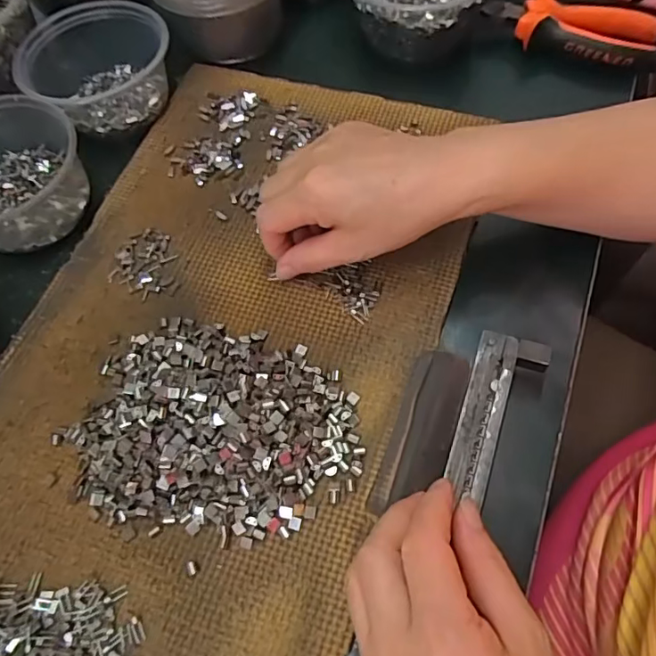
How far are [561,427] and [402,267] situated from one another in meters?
0.140

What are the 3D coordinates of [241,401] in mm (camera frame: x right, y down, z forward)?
(-48, 41, 299)

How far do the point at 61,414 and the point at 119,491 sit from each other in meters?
0.071

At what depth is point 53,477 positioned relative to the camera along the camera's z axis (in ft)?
1.016

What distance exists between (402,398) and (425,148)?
14.5 cm

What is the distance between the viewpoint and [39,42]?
441 mm

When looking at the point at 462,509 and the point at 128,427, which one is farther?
the point at 128,427

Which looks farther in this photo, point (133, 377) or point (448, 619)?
point (133, 377)

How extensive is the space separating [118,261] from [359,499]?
233 millimetres

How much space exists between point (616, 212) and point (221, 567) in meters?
0.302

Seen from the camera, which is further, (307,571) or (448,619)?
(307,571)

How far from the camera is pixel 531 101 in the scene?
0.485 m

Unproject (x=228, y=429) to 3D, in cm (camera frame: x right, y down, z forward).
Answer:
(-5.5, 5.6, 29.6)

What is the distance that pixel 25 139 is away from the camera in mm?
419

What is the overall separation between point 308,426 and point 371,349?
64 millimetres

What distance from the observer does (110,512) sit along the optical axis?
295 millimetres

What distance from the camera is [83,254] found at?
1.259 ft

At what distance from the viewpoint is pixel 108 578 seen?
0.282 meters

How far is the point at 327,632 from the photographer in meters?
0.259

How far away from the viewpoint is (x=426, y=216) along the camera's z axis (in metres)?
0.299

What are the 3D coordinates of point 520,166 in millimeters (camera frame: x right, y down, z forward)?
(106, -89, 290)

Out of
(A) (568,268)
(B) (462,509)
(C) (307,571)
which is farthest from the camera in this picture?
(A) (568,268)

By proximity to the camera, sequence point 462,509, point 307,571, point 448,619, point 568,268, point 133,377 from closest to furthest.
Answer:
point 448,619
point 462,509
point 307,571
point 133,377
point 568,268
